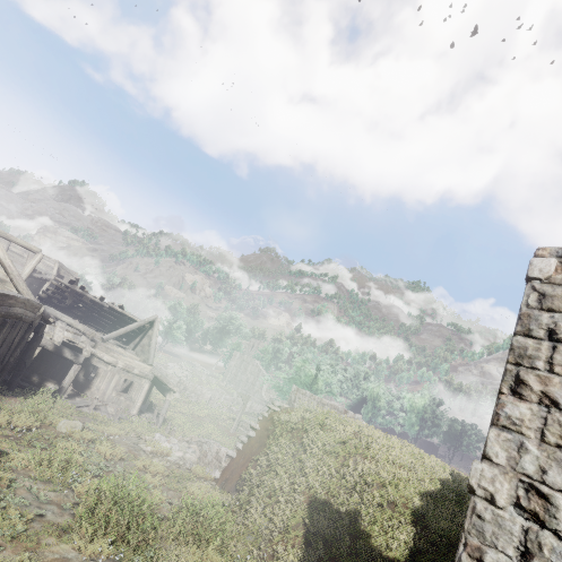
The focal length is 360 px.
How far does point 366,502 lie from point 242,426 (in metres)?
27.7

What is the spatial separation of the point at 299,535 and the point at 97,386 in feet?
60.6

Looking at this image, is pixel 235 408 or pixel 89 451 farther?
pixel 235 408

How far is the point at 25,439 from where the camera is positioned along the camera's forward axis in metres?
10.3

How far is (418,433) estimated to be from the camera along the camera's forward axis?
54.1 meters

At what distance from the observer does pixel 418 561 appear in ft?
25.1

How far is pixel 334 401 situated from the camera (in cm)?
5786

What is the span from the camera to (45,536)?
6612 mm

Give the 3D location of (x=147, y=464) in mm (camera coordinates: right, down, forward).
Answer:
(-4064, 5528, 11281)

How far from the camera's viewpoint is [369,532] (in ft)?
27.3

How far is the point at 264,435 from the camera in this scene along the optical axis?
12201 mm

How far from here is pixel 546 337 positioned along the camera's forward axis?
3.80 metres

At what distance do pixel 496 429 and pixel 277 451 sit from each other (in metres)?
8.63

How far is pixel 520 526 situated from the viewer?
10.7 feet

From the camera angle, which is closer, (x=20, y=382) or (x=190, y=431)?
(x=20, y=382)

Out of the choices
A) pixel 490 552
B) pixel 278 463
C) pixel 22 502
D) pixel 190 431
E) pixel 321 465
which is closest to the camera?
pixel 490 552

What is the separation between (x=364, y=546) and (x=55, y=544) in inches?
237

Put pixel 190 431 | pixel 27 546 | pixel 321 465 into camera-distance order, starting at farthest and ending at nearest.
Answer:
1. pixel 190 431
2. pixel 321 465
3. pixel 27 546

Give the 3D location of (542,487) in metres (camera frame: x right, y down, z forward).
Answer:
(2.28, 1.80, 3.29)

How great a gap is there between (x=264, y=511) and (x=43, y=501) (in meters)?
4.95

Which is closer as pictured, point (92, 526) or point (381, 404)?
point (92, 526)

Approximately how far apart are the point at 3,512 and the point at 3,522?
61 cm

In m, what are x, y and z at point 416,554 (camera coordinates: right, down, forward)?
(2.79, 5.63, 7.83)
